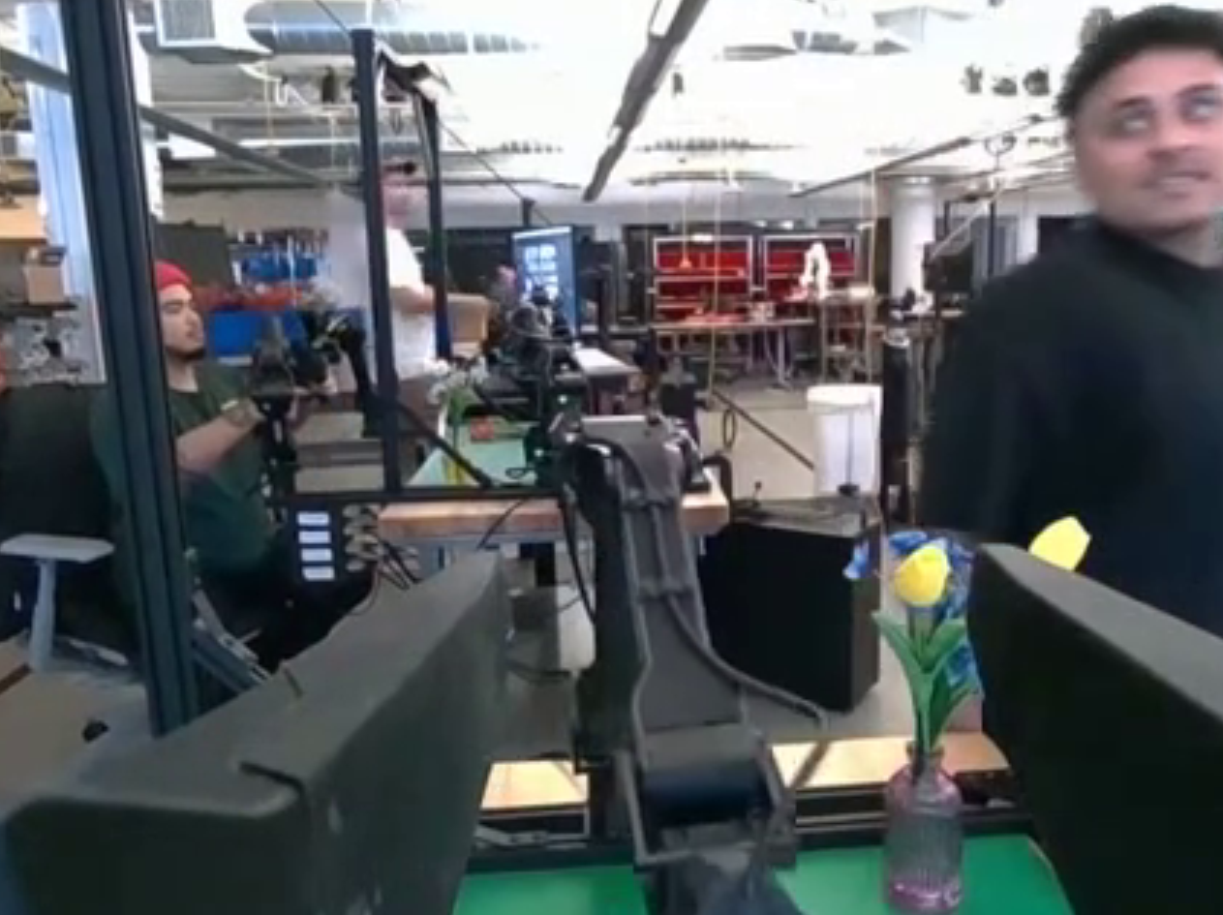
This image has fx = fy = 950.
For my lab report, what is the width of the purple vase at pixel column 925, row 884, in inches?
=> 2.3 inches
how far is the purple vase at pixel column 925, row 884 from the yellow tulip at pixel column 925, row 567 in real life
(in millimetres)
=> 287 millimetres
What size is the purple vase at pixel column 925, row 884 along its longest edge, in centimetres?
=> 12.5 centimetres
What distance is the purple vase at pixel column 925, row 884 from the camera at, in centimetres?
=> 74.6 centimetres
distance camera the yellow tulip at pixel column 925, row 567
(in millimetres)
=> 641 millimetres
